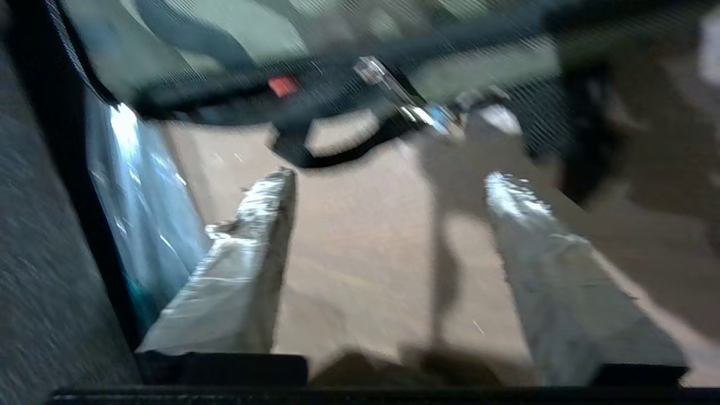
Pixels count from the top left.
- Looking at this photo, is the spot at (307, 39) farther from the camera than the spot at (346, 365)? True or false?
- False.
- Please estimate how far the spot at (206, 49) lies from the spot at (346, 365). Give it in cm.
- ~43 cm
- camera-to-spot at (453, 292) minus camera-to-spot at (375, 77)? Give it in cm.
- Estimated 21 cm.
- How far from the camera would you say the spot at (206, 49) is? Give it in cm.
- Roughly 18 cm from the viewpoint.
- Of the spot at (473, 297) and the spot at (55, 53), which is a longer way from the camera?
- The spot at (55, 53) is the farther one.
